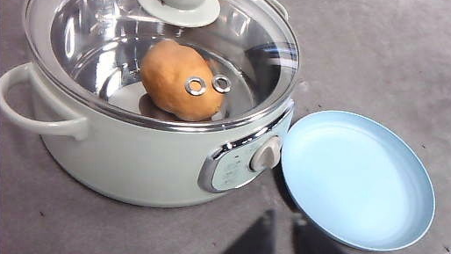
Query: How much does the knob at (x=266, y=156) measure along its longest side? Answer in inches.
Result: 1.4
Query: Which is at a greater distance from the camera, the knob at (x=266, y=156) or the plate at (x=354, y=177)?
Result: plate
